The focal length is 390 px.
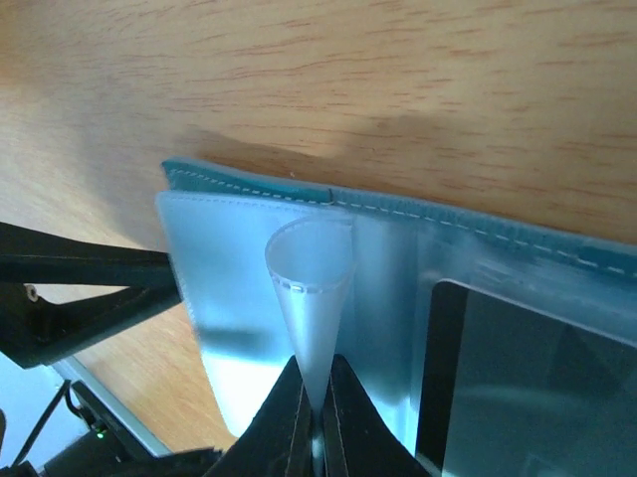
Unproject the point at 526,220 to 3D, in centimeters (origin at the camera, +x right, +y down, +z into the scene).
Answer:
(3.2, -0.2, 5.9)

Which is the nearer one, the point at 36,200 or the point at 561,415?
the point at 561,415

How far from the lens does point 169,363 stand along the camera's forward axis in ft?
0.684

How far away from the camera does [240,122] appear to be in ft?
0.297

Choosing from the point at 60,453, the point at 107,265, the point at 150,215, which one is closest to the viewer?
the point at 107,265

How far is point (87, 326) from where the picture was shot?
13.8cm

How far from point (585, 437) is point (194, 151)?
0.347ft

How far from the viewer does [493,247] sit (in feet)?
0.200

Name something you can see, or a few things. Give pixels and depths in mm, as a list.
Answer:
- holder [478, 239]: 62 mm

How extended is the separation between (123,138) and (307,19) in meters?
0.089

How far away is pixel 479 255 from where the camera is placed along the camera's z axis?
6.3 centimetres

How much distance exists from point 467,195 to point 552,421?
1.65 inches

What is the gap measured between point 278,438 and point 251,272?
0.153 feet

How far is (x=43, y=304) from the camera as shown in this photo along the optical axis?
140 mm

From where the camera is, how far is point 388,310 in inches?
3.12

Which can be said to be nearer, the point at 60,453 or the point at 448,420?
the point at 448,420

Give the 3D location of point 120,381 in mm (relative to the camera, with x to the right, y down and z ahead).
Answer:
(-159, 119, 317)

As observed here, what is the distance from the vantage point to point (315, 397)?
0.078m
